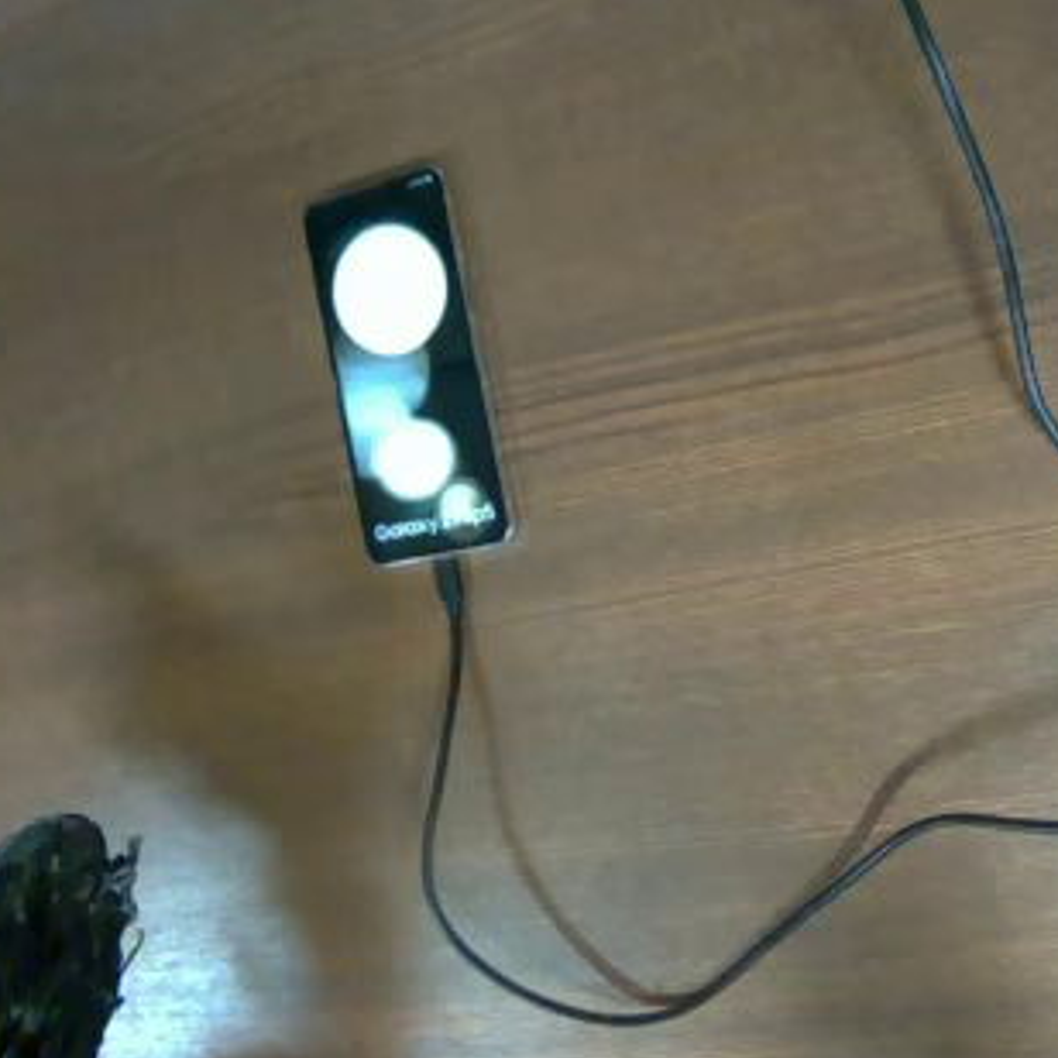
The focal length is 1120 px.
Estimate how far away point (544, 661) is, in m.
0.48
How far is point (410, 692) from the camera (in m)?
0.50
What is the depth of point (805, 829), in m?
0.45
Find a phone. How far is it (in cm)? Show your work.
Pixel: (379, 224)
Opposite edges: (370, 184), (443, 554)
Size in pixels = sqrt((443 - 370)^2 + (554 - 184)^2) = 377 px
True size ≈ 16.7 cm
Distance from the camera = focal length * true size / size in pixels = 1120 * 16.7 / 377 = 49.6 cm
